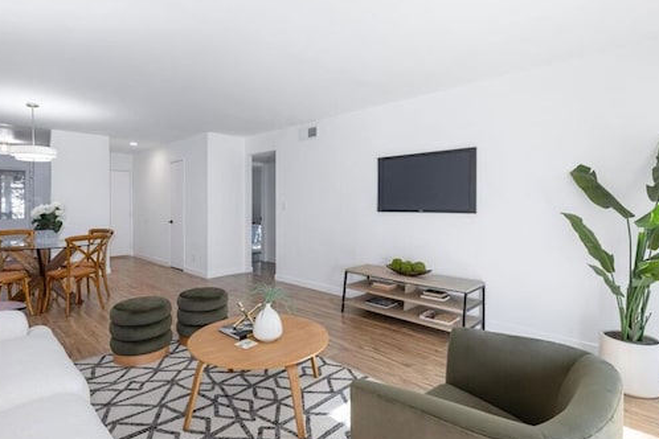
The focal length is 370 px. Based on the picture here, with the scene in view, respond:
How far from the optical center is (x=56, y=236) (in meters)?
4.71

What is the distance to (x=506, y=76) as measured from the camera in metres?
3.46

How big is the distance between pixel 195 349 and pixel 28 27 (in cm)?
243

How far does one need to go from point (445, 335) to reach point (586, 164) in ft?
6.33

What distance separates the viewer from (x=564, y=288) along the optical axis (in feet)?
10.5

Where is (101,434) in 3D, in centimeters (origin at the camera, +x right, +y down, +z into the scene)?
(-83, 78, 132)

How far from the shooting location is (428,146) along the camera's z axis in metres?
4.05

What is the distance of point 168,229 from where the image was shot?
282 inches

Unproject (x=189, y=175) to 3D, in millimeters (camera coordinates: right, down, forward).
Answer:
(-2522, -802, 6481)

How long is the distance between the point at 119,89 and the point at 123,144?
12.6 ft

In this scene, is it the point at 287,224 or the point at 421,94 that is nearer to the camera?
the point at 421,94

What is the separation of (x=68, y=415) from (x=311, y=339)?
1260 mm

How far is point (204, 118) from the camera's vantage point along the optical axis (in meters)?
5.00

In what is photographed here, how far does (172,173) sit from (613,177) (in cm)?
672

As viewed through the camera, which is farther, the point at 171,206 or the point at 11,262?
the point at 171,206

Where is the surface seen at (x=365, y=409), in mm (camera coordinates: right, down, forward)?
(123, 656, 1286)

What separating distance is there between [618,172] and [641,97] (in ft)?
1.89

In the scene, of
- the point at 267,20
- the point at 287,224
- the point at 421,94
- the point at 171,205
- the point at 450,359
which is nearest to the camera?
the point at 450,359

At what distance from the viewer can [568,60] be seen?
3.10 meters

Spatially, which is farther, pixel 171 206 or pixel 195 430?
pixel 171 206

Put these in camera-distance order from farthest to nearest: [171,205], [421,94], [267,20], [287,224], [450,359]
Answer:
[171,205] > [287,224] > [421,94] > [267,20] > [450,359]

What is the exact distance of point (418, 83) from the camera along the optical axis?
3.68 metres

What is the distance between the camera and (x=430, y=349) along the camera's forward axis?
3.23 m
